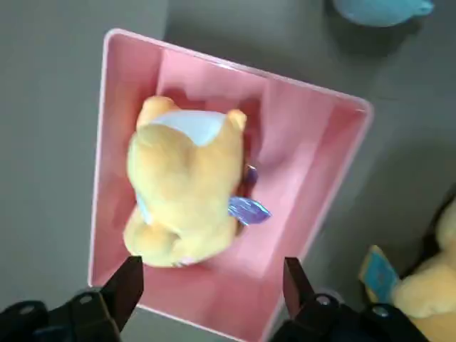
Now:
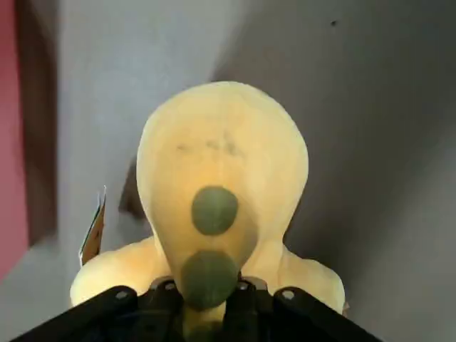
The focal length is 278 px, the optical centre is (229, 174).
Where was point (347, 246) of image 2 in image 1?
out of view
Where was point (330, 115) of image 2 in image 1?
out of view
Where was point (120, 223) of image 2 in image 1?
[345, 266]
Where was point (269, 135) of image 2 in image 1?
out of view
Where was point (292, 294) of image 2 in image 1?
on the gripper
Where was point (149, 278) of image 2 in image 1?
out of view
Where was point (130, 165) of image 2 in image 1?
[368, 224]
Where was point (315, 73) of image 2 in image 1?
out of view
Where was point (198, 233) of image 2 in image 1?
out of view
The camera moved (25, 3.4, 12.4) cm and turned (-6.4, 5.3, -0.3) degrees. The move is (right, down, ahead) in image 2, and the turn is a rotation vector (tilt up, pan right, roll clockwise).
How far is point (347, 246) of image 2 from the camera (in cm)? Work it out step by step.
Match in image 1: out of view, so can't triangulate
Estimated depth ≈ 29.5 cm
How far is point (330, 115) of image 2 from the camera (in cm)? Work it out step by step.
Match in image 1: out of view, so can't triangulate
Estimated depth ≈ 23.2 cm
